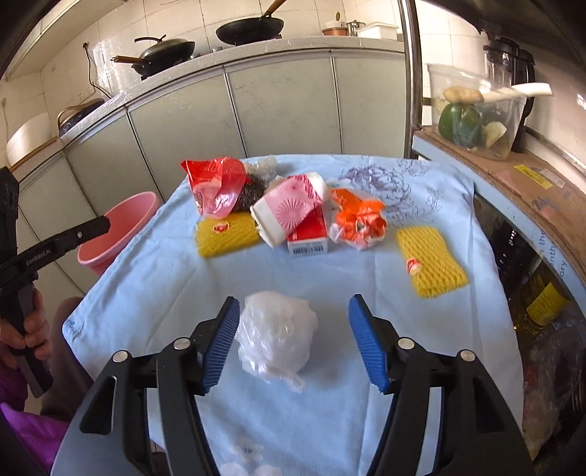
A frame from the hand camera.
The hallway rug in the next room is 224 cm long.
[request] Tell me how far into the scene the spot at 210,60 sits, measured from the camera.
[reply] 53.5 centimeters
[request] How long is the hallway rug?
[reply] The hallway rug is 224 cm long.
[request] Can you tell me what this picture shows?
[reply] It shows a kitchen table with a pale blue covering, where yellow sponge-like items and crumpled red, orange and white items are laid out in front of a robot gripper.
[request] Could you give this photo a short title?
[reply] A fitting title would be "Robot Gripper Over a Cluttered Kitchen Table".
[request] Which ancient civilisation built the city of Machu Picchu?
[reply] Machu Picchu was built by the Inca in the 15th century.
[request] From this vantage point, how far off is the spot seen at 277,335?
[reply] 12.9 centimeters
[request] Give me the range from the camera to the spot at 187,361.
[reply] 6.6 centimeters
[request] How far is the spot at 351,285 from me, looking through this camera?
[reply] 20.2 centimeters
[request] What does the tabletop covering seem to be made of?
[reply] It seems to be made of pale blue fabric or plastic sheeting with a floral pattern.
